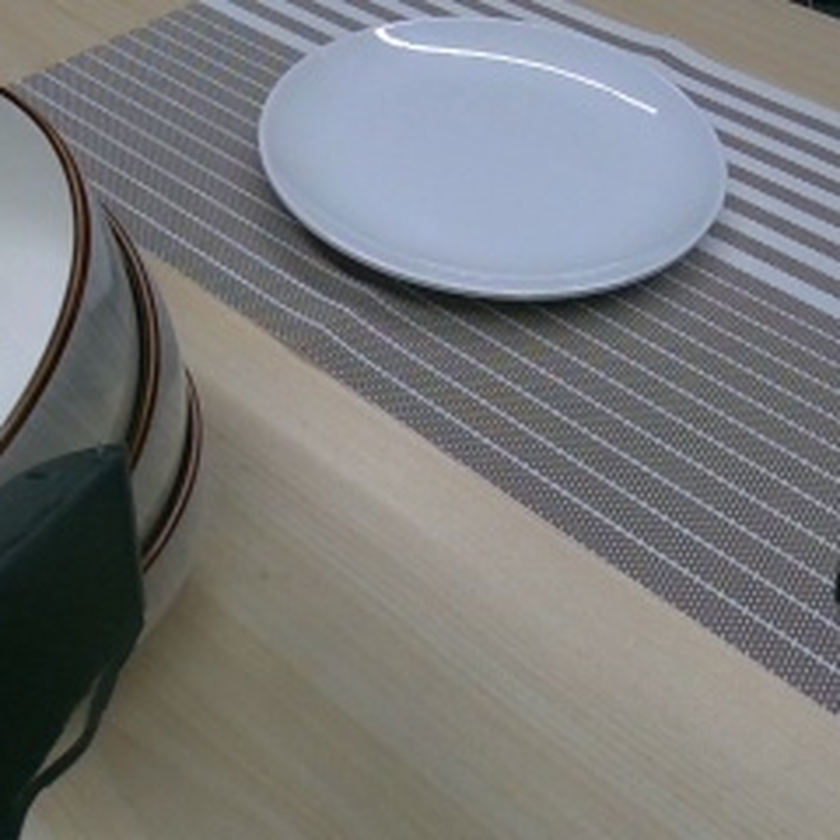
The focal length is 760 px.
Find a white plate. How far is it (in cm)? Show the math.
Location: (491, 152)
Opposite edges: (264, 157), (722, 157)
Size in the image = 722 - 264 = 458 px
Real size ≈ 19.7 cm
Distance from the camera = focal length × real size / size in the image = 760 × 19.7 / 458 = 32.7 cm
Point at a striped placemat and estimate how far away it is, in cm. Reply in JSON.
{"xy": [666, 407], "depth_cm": 26.8}
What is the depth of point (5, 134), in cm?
13.8
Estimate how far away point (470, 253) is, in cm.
29.8
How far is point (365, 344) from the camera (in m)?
0.276
